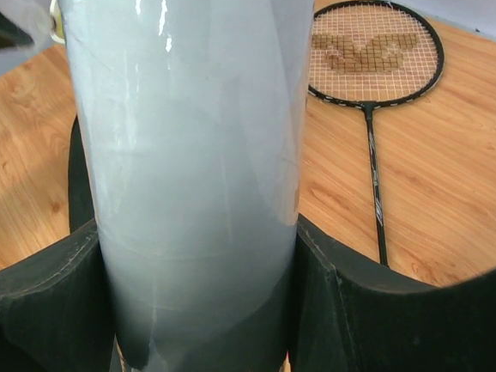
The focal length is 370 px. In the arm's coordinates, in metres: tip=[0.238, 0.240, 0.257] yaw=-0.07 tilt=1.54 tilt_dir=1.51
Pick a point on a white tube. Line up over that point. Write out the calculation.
White tube: at (188, 35)
Where the gripper would land: (239, 350)
Error right in the image ≈ 0.019 m, after correcting for the viewing angle (in raw pixels, the point is left of the landing spot)
Error up in the image ≈ -0.020 m, after correcting for the viewing angle (in raw pixels, the point is above the landing spot)
Image right, in the arm's axes = (cos(yaw), sin(yaw)) = (cos(-0.07), sin(-0.07)) = (0.998, -0.070)
Image up, in the arm's axes = (-sin(yaw), cos(yaw)) = (0.070, 0.998)
Move = error right · image right + error up · image up = 0.019 · (0.998, -0.070) + (-0.020) · (0.070, 0.998) = (0.018, -0.021) m
New position = tip + move = (0.238, 0.240) + (0.018, -0.021) = (0.256, 0.219) m
Length of the move = √(0.018² + (-0.021)²) = 0.028 m
Lined up before the move (within 0.02 m)? 0.028 ≥ 0.02, so no
